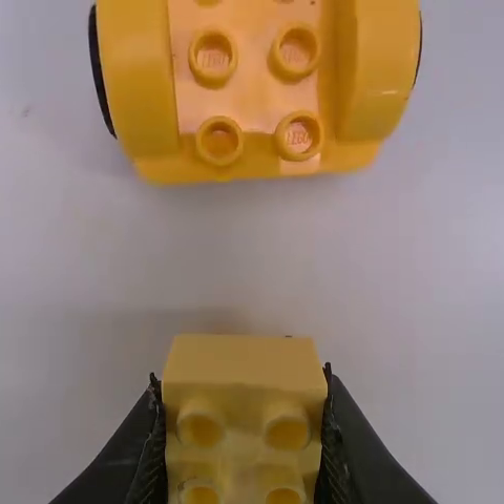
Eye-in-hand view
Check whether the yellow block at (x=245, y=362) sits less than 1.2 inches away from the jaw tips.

yes

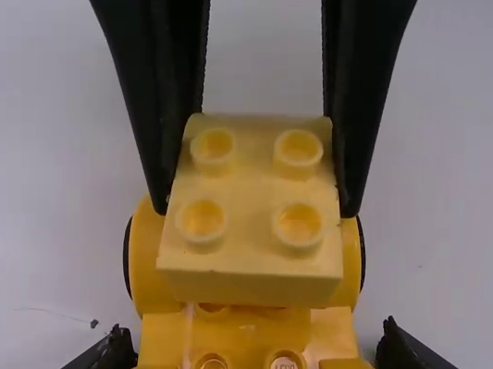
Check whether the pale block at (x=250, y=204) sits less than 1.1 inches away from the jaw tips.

no

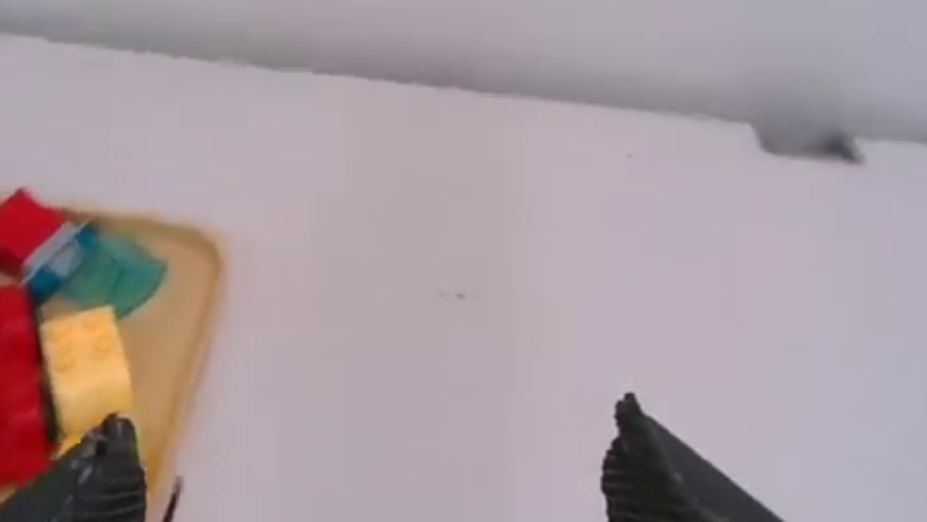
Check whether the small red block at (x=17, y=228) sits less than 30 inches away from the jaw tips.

yes

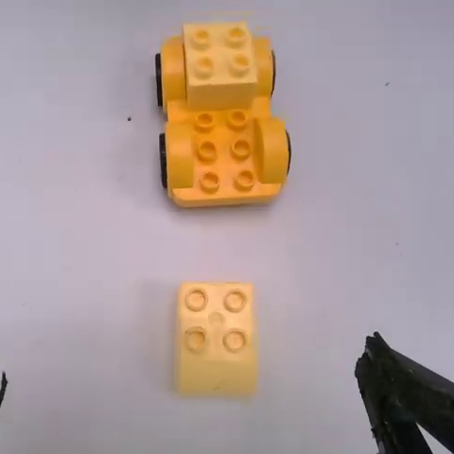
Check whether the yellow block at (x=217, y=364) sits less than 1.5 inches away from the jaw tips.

no

